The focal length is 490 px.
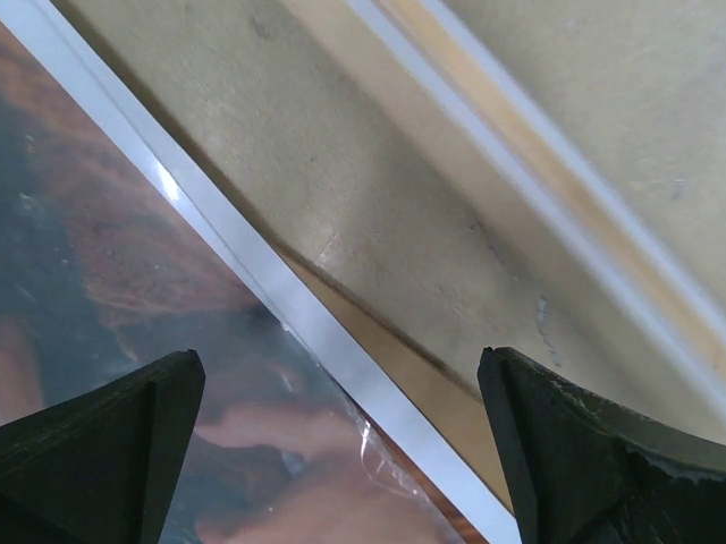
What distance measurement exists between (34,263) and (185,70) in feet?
0.30

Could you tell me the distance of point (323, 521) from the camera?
203mm

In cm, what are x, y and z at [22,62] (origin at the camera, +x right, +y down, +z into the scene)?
(-10.7, -6.6, 15.4)

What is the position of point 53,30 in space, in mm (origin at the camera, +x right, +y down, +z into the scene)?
(-95, -74, 150)

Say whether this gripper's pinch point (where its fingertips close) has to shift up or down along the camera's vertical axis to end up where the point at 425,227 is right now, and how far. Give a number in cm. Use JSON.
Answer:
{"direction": "up", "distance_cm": 4.1}

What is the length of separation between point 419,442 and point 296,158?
113mm

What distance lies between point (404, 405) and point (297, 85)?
0.379 feet

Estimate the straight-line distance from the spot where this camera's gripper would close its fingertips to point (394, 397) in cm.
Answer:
4.0

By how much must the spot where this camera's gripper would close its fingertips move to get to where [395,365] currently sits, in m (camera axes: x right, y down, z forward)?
(0.017, 0.007, 0.026)

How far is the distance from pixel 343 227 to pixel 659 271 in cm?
10.4

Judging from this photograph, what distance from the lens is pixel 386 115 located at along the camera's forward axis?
149 millimetres

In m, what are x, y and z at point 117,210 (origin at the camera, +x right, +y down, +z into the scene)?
(-0.084, -0.021, 0.166)

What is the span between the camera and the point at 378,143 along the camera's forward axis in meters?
0.15

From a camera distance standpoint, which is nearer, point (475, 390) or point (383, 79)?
point (383, 79)

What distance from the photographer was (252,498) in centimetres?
20.3

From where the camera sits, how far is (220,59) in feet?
0.49

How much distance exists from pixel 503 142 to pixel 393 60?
4.1 cm

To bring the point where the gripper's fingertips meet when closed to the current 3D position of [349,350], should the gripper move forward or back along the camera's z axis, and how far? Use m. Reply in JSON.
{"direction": "forward", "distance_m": 0.026}

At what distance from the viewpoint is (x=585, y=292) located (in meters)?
0.16

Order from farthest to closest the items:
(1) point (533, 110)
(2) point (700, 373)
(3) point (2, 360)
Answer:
(3) point (2, 360)
(2) point (700, 373)
(1) point (533, 110)

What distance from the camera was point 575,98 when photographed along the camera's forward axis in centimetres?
14.2

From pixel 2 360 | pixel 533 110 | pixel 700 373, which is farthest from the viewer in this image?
pixel 2 360

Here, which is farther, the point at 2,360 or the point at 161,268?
the point at 2,360

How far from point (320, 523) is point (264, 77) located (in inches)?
6.84

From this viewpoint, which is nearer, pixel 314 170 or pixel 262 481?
pixel 314 170

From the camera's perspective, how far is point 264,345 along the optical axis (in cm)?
17.7

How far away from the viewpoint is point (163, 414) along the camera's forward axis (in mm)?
119
